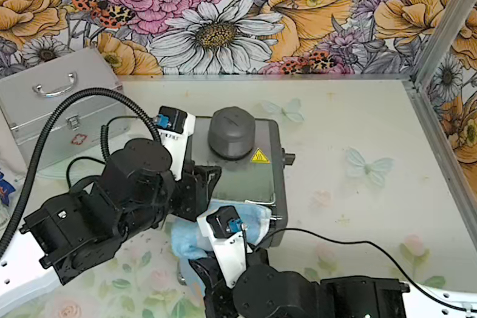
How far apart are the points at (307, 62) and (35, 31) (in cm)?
71.9
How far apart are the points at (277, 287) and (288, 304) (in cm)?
2.1
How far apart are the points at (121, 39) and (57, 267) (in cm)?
79.9
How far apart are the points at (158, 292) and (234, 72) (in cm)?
63.7
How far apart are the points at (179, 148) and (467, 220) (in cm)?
74.4
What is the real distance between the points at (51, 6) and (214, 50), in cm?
42.4
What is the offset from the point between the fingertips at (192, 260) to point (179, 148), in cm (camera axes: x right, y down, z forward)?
-1.8, -16.1, -5.3
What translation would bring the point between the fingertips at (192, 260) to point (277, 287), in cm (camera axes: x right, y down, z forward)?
8.0, -3.5, -20.3
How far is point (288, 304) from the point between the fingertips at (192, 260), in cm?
23.7
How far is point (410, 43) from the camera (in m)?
1.195
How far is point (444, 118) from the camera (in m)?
1.187
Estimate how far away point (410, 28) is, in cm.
116.8
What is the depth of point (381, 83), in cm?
125.8
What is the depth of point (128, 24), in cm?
114.4
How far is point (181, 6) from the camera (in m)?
1.104
